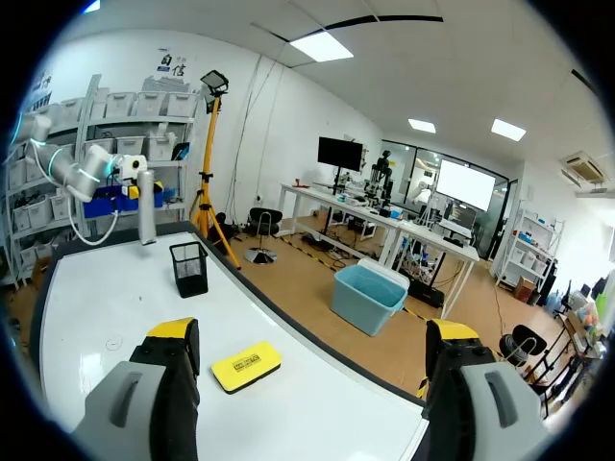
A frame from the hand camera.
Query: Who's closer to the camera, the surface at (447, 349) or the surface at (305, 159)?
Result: The surface at (447, 349).
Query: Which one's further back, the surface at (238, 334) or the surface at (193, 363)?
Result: The surface at (238, 334).
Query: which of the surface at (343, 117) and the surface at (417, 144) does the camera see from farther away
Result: The surface at (417, 144).
